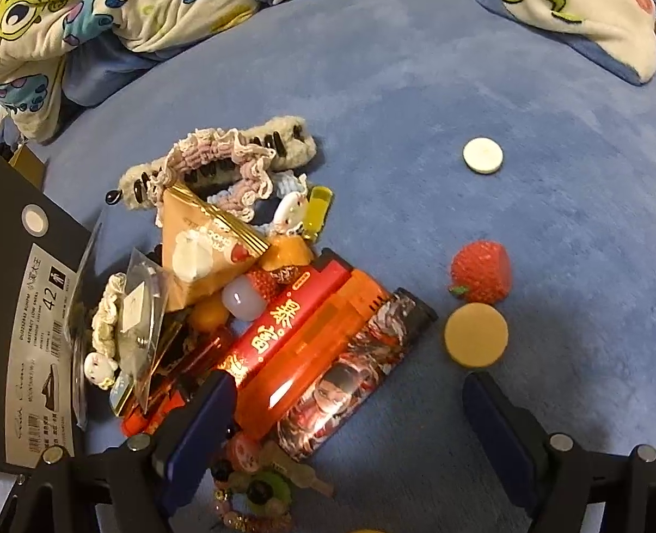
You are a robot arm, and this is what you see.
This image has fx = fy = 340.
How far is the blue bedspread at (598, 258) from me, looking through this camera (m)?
That's 0.108 metres.
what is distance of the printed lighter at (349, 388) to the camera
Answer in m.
Roughly 0.114 metres from the viewpoint.
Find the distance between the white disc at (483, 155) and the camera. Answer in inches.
Estimated at 5.6 inches.
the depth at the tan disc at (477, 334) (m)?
Depth: 0.111 metres.
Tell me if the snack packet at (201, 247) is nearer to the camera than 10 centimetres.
No
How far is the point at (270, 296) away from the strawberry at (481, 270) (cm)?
roughly 8.7 centimetres
